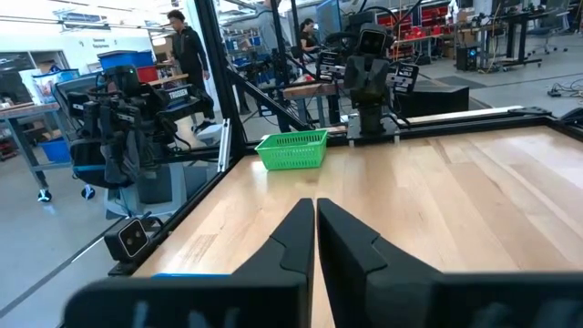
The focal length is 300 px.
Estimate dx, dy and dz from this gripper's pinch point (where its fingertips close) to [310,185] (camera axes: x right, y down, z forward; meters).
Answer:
(0.027, 0.027, 0.455)

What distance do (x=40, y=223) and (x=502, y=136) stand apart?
344.4 centimetres

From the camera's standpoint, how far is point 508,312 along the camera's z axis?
0.035 m

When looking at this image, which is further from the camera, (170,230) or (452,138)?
(452,138)

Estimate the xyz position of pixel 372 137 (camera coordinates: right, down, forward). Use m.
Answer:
(0.196, -0.058, 0.706)

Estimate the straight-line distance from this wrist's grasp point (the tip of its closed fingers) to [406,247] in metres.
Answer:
0.290

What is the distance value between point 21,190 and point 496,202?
482.4 centimetres

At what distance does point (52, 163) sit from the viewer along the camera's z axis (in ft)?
10.006

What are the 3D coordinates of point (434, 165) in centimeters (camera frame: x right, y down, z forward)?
(26.9, 0.7, 55.1)

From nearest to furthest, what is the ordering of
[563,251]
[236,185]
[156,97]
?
[563,251], [236,185], [156,97]

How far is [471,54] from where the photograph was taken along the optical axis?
17.717 feet

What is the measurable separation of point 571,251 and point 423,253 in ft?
0.475

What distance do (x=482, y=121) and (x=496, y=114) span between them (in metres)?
0.060

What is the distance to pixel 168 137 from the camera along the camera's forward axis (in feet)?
2.827

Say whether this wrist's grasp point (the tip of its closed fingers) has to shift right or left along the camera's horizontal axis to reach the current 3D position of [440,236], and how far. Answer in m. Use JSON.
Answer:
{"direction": "right", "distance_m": 0.175}

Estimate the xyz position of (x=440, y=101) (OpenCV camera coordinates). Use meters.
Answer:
(1.212, -0.484, 2.373)

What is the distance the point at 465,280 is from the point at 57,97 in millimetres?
1638

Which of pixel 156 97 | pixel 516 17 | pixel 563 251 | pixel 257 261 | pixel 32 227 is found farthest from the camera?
pixel 516 17

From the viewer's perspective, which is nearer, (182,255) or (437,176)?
(182,255)

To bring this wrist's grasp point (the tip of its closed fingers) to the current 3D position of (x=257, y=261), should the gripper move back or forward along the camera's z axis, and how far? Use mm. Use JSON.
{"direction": "back", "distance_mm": 46}

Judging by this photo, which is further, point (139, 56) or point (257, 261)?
point (139, 56)

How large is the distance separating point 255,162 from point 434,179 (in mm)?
413

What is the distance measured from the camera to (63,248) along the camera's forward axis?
216.9cm

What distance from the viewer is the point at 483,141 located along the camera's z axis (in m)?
0.615

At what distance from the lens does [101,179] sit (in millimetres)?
1222

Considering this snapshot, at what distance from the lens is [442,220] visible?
39.1 centimetres

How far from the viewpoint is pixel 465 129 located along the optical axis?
0.675m
